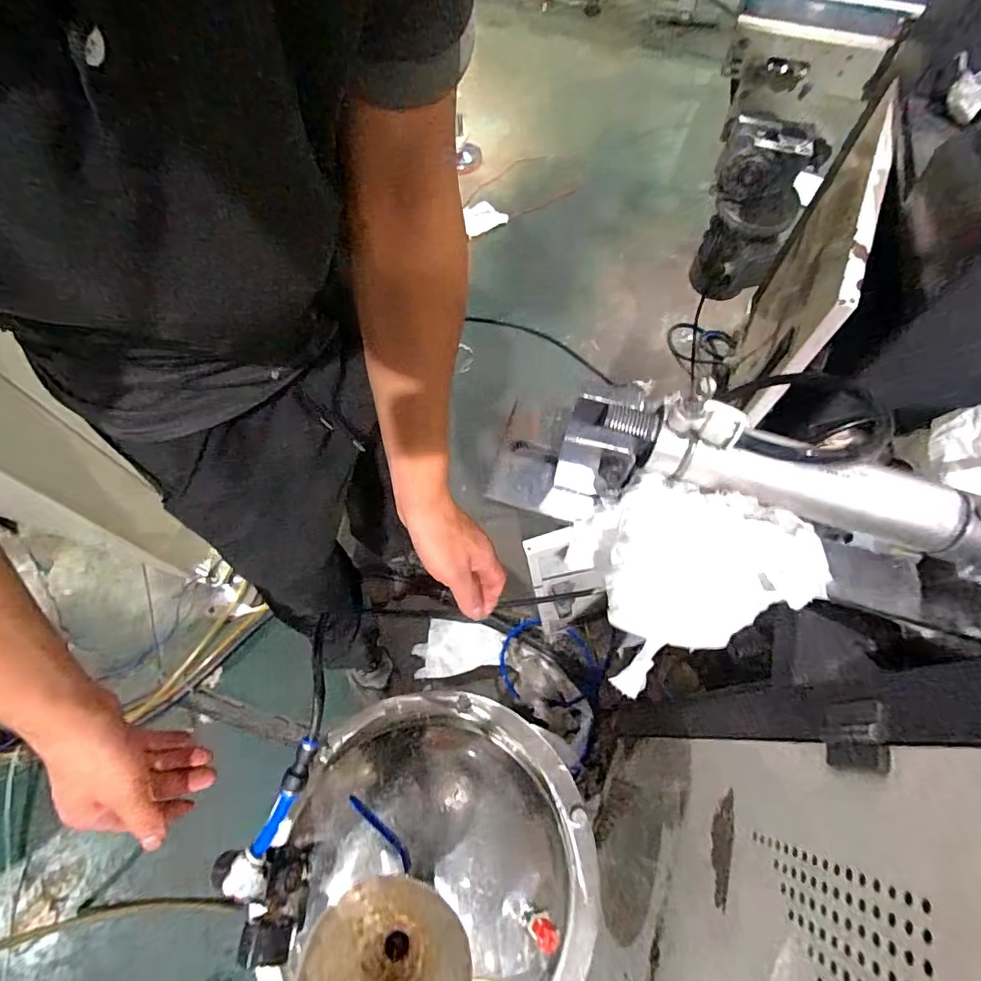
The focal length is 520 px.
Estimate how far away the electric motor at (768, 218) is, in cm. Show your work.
Edge pixels: (768, 115), (722, 301)
Real size ≈ 33.1 cm
Size in pixels = √((768 - 722)² + (301 - 115)²) = 192 px
Depth = focal length × real size / size in pixels = 520 × 33.1 / 192 = 89.6 cm
